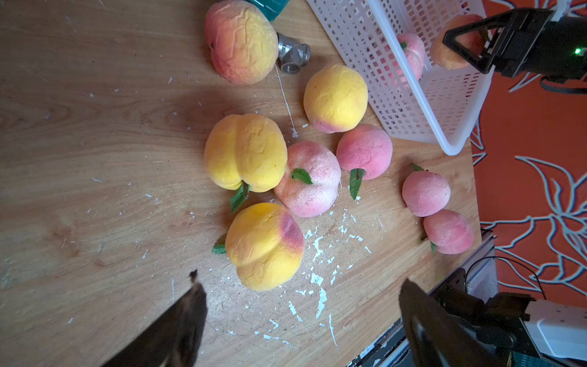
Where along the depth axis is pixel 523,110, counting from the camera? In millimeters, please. 527 millimeters.
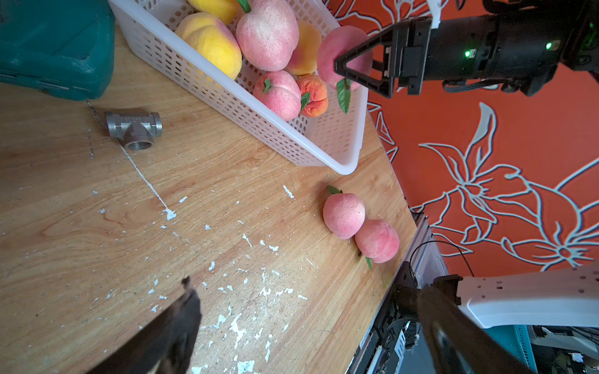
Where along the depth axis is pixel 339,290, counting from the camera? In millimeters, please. 381 millimeters.
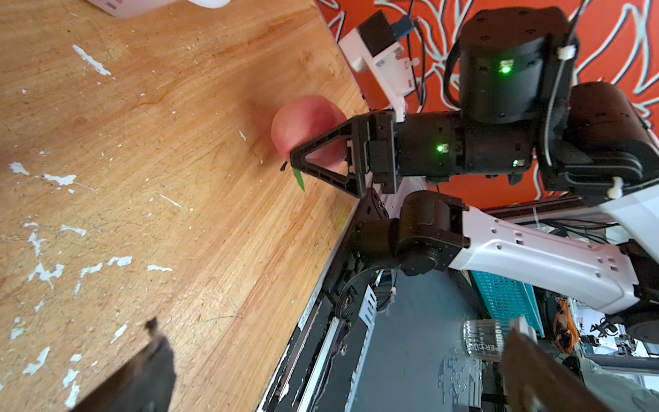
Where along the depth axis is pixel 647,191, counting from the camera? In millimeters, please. 240 millimeters.
